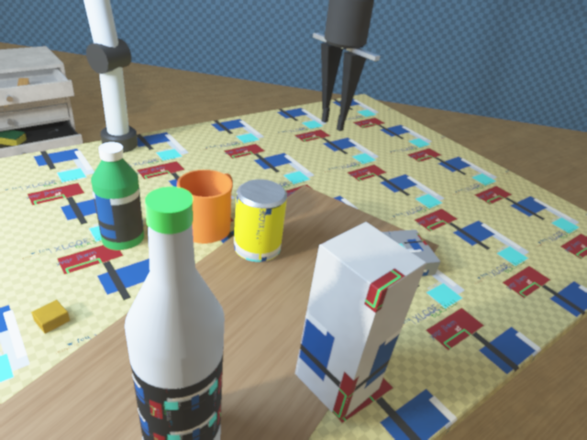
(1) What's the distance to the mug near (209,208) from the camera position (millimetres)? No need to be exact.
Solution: 689 mm
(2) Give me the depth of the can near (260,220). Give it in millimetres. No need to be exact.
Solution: 650 mm
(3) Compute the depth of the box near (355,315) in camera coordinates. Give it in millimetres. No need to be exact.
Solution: 425 mm
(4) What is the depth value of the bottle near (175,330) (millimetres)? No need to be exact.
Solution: 326 mm
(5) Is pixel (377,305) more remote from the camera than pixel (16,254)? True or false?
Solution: false
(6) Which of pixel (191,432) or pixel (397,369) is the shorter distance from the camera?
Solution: pixel (191,432)
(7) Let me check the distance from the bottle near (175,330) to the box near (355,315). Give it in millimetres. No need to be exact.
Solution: 174 mm
